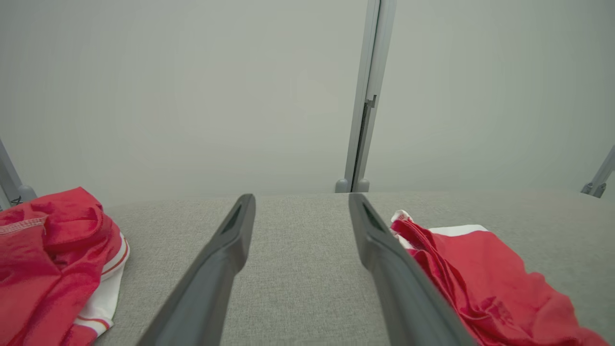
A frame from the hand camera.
Operator: I need the actual distance from point x=421, y=159 to point x=564, y=315, not the on-screen one. Use centimeters. A rough figure will do.
Robot: Approx. 65 centimeters
Operator: Measured from the camera, is point x=533, y=161 farther than point x=564, y=315?
Robot: Yes
Operator: What's the depth to point x=62, y=120? Use centimeters. A rough figure will do.
Robot: Approx. 58 centimeters
